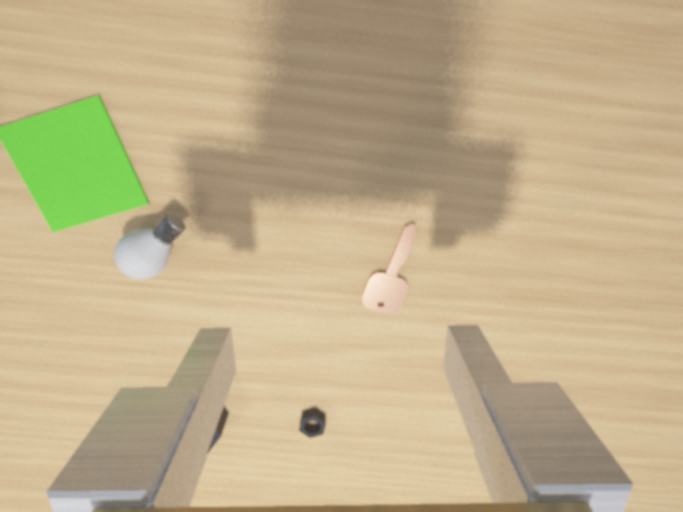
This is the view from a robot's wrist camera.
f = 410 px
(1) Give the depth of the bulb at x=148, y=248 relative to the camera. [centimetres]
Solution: About 20.5 cm
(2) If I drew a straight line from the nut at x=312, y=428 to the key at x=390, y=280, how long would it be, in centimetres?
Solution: About 11.5 cm
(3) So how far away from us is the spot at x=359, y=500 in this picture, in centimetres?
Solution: About 29.9 cm
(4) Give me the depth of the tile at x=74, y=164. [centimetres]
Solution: About 20.9 cm
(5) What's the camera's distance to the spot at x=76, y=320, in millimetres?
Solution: About 243 mm
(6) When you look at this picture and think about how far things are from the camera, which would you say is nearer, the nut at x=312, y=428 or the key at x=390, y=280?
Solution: The key
